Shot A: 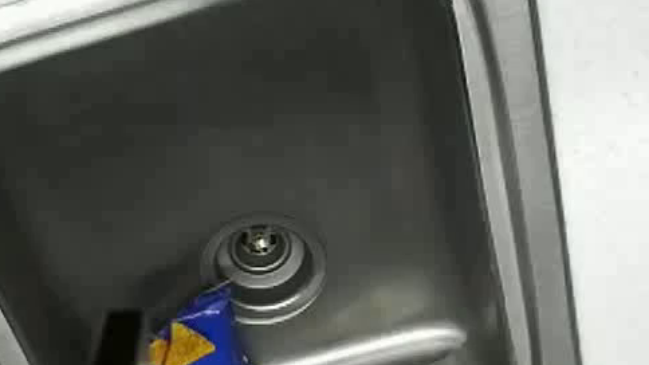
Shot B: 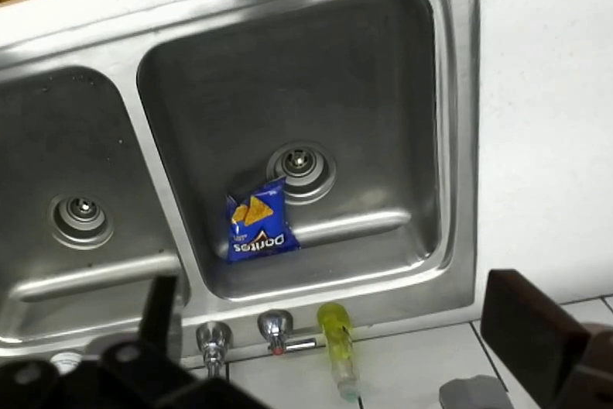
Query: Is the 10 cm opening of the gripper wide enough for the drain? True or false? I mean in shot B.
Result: True.
